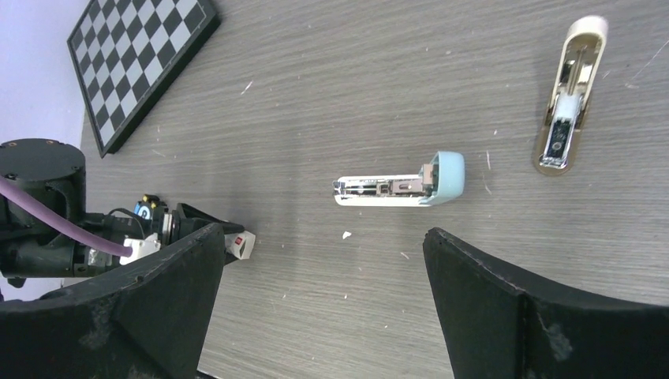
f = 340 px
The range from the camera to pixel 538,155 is 0.272 meters.
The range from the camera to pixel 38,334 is 0.054 meters.
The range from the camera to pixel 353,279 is 0.347 meters.
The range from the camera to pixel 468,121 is 0.307 meters.
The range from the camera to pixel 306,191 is 0.386 meters.
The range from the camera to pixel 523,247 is 0.276 meters.
